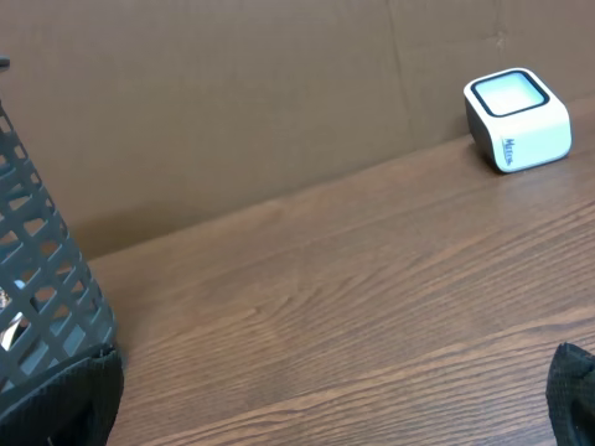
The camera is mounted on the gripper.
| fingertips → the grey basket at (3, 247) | 29.5cm |
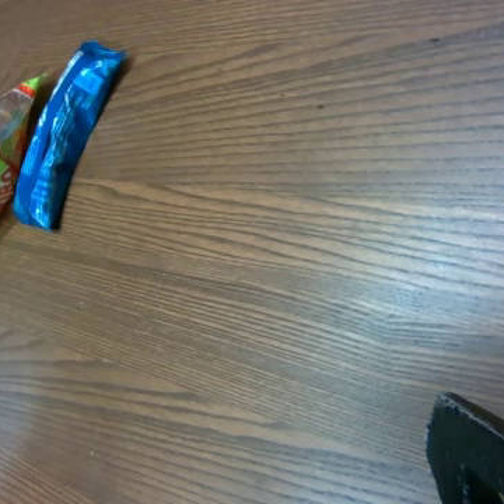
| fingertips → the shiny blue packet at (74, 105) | 39.0cm |
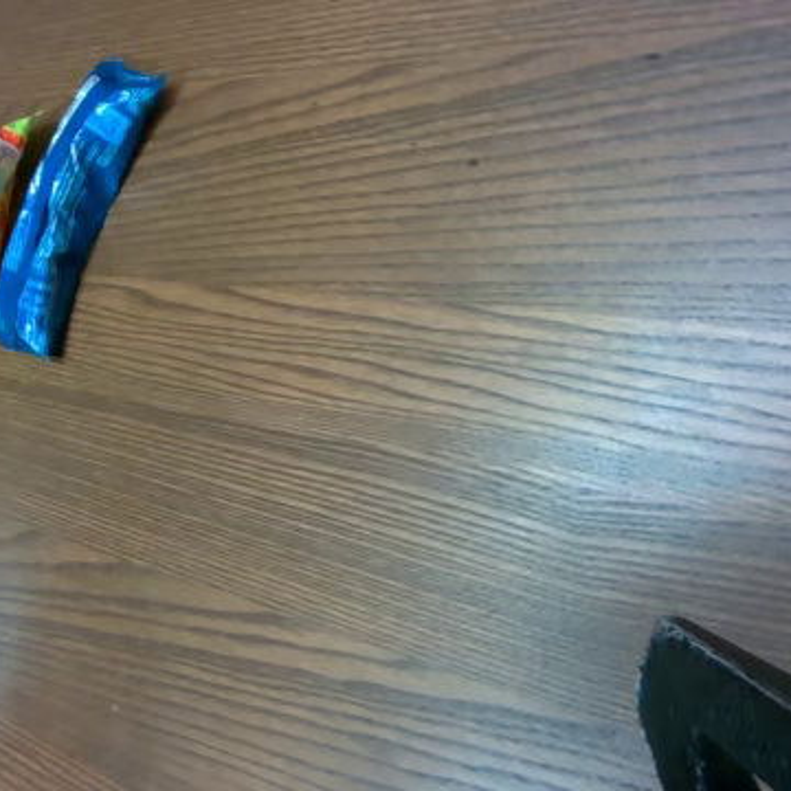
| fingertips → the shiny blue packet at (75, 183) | 38.8cm |
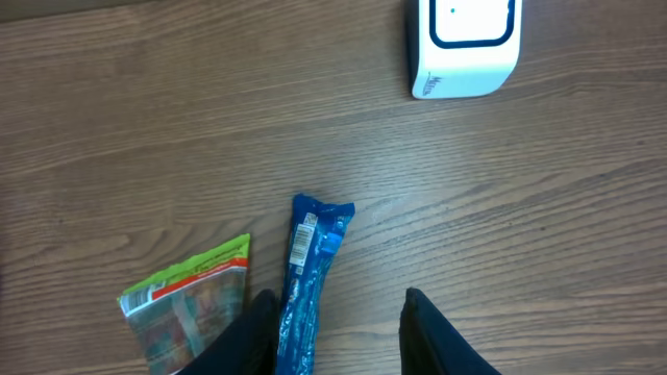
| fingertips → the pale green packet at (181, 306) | 25.3cm |
